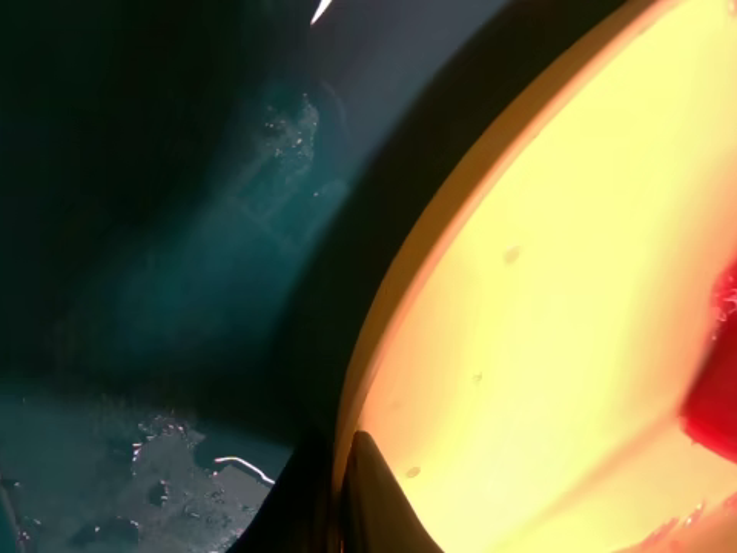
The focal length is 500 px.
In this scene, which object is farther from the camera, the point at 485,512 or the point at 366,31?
the point at 485,512

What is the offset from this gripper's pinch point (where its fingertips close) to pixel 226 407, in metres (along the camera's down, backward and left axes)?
(-0.010, 0.004, 0.019)

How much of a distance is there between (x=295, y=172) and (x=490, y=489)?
0.295 ft

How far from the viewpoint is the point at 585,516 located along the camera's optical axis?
0.137 metres

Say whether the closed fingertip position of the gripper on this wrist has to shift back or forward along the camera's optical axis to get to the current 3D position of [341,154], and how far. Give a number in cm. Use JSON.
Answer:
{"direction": "back", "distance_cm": 2.1}

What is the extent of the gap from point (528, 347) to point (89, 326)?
0.083 meters

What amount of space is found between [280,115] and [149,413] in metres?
0.056

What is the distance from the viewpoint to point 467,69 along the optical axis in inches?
2.95

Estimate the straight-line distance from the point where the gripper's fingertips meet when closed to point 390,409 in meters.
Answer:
0.014

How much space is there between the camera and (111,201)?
68mm

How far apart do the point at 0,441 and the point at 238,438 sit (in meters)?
0.040

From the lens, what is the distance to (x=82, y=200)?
0.217 feet

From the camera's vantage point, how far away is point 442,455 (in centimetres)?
10.9

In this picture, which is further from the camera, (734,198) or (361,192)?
(734,198)

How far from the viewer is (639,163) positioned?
9.4 centimetres

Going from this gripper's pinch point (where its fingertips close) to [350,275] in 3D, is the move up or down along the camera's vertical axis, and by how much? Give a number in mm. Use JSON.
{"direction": "up", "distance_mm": 34}

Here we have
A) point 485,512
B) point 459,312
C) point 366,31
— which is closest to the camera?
point 366,31

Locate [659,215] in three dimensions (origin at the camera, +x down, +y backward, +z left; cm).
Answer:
(-1.2, -10.2, -5.8)

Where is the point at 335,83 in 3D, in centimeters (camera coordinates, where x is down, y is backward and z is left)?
(-2.7, -6.9, 0.5)

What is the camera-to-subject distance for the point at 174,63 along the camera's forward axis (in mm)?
62

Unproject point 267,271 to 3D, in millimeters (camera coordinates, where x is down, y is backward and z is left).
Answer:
(-1, -80, 16)

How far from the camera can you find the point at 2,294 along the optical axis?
0.068 metres

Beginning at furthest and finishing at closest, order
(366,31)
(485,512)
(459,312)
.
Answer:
(485,512) → (459,312) → (366,31)

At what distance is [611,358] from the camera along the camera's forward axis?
0.117 m

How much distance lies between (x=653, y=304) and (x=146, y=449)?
4.34 inches

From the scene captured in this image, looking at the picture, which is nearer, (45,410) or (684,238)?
(45,410)

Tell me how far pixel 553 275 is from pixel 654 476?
8.3 centimetres
